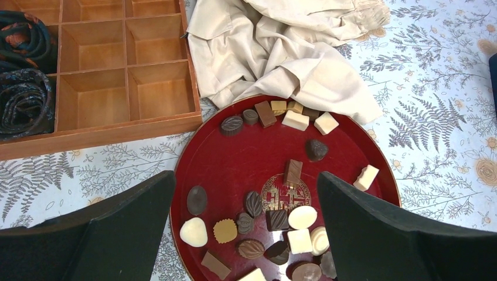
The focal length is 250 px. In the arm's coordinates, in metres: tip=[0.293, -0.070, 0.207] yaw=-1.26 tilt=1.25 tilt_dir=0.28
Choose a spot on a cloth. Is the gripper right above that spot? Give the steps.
Cloth: at (28, 44)
Where the gripper would land: (234, 211)
Gap right in the image ≈ -0.265 m
Gap up in the image ≈ 0.194 m
Image right, in the arm's axes = (cos(yaw), sin(yaw)) = (cos(-1.26), sin(-1.26)) = (0.306, -0.952)
Image up, in the arm's axes = (-sin(yaw), cos(yaw)) = (0.952, 0.306)
Move = gap right × image right + gap up × image up = -0.265 × (0.306, -0.952) + 0.194 × (0.952, 0.306) = (0.104, 0.312) m
Target = tip + move = (0.293, -0.070) + (0.104, 0.312) = (0.397, 0.242) m
Length of the move = √(0.104² + 0.312²) = 0.329 m
Lined up (within 0.02 m)? 0.329 ≥ 0.02, so no
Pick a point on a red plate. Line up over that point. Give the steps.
Red plate: at (233, 165)
Where the gripper would land: (234, 211)
Gap right in the image ≈ -0.003 m
Gap up in the image ≈ 0.062 m
Image right, in the arm's axes = (cos(yaw), sin(yaw)) = (cos(-1.26), sin(-1.26)) = (0.306, -0.952)
Image up, in the arm's axes = (-sin(yaw), cos(yaw)) = (0.952, 0.306)
Move = gap right × image right + gap up × image up = -0.003 × (0.306, -0.952) + 0.062 × (0.952, 0.306) = (0.058, 0.022) m
Target = tip + move = (0.293, -0.070) + (0.058, 0.022) = (0.351, -0.048) m
Length of the move = √(0.058² + 0.022²) = 0.062 m
Lined up already (within 0.02 m)? 0.062 ≥ 0.02, so no
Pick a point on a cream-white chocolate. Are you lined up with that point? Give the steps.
Cream-white chocolate: at (363, 182)
Where the gripper would land: (234, 211)
Gap right in the image ≈ 0.173 m
Gap up in the image ≈ 0.037 m
Image right, in the arm's axes = (cos(yaw), sin(yaw)) = (cos(-1.26), sin(-1.26)) = (0.306, -0.952)
Image up, in the arm's axes = (-sin(yaw), cos(yaw)) = (0.952, 0.306)
Move = gap right × image right + gap up × image up = 0.173 × (0.306, -0.952) + 0.037 × (0.952, 0.306) = (0.088, -0.153) m
Target = tip + move = (0.293, -0.070) + (0.088, -0.153) = (0.381, -0.223) m
Length of the move = √(0.088² + (-0.153)²) = 0.177 m
Lined up (within 0.02 m)? 0.177 ≥ 0.02, so no
